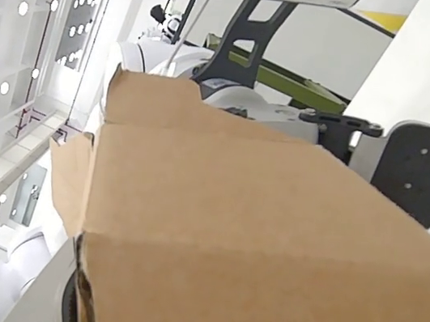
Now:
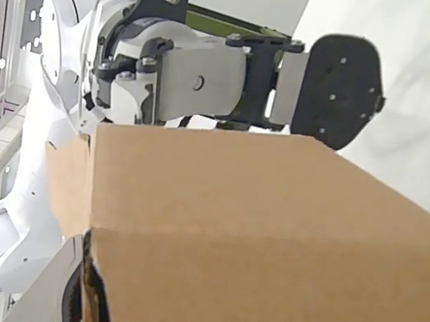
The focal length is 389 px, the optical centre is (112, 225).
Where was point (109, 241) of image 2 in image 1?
moved
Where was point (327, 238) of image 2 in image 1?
moved
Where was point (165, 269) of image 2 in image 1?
moved
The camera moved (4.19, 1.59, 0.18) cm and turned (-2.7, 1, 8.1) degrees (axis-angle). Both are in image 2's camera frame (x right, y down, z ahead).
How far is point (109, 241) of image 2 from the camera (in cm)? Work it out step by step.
In image 1: it moved, so can't triangulate
Depth: about 7.2 cm
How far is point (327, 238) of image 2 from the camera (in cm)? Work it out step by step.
In image 1: it moved, so can't triangulate
Depth: about 7.5 cm
